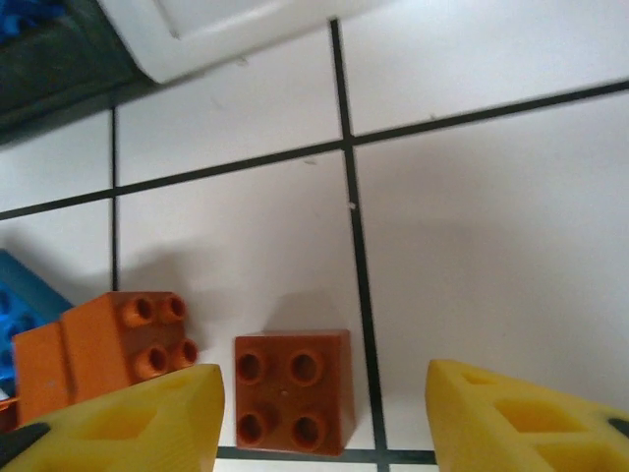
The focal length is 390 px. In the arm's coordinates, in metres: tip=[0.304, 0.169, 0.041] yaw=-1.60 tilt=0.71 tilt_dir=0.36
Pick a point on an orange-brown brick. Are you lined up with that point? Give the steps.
Orange-brown brick: pixel (293, 391)
Going straight down, the gripper lands at: (333, 377)
Gap right in the image ~ -0.012 m
Gap up in the image ~ -0.004 m
Image right, in the arm's axes = (cos(yaw), sin(yaw)) = (cos(-1.60), sin(-1.60)) = (-0.029, -1.000)
Image up, in the arm's axes = (-sin(yaw), cos(yaw)) = (1.000, -0.029)
Move = gap right * image right + gap up * image up = -0.012 * (-0.029, -1.000) + (-0.004) * (1.000, -0.029) = (-0.004, 0.012) m
New position = tip + move = (0.304, 0.169) + (-0.004, 0.012) = (0.300, 0.181) m
Distance to move = sqrt((-0.004)**2 + 0.012**2) = 0.013 m
Lined up (within 0.02 m)? 0.013 < 0.02, so yes
